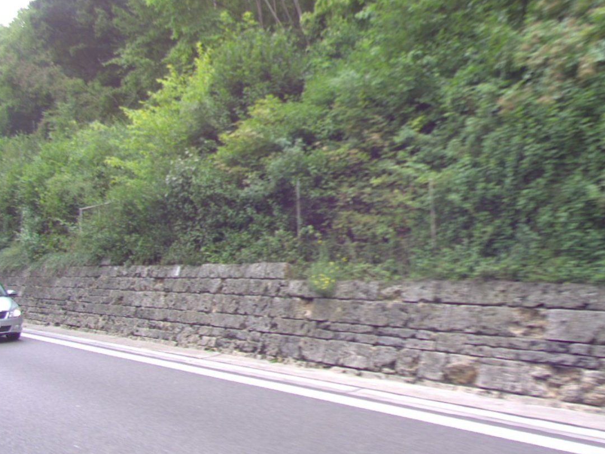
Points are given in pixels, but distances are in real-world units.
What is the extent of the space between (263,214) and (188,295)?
2406 mm

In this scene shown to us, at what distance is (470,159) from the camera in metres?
7.74

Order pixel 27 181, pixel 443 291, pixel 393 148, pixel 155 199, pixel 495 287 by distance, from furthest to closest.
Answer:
pixel 27 181 → pixel 155 199 → pixel 393 148 → pixel 443 291 → pixel 495 287

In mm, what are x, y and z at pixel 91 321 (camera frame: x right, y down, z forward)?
(-5325, 2373, 14962)

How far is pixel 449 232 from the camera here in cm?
794

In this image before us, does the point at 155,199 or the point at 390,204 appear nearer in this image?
the point at 390,204

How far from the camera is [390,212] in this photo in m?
9.03

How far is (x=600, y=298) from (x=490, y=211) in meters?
2.11

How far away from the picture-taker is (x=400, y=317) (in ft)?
25.3

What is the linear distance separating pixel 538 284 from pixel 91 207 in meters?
14.4

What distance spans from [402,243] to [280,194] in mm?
3572

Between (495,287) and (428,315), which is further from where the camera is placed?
(428,315)

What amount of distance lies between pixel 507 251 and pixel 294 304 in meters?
3.88

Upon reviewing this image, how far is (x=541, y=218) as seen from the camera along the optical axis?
6887 mm

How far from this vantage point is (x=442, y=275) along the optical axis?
24.6 ft

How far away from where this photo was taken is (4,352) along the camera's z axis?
36.4 ft

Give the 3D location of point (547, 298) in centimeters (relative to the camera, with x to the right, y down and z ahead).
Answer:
(291, 82, 628)

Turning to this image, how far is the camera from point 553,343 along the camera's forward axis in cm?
599

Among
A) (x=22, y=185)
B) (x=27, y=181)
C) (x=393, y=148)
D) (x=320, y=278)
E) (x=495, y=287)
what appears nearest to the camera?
(x=495, y=287)

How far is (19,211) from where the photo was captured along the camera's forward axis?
21.7 m

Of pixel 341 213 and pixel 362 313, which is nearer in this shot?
pixel 362 313

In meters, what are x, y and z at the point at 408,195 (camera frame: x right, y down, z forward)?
(1.62, -0.47, 8.41)

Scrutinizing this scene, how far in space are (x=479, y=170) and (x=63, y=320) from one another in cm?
1286
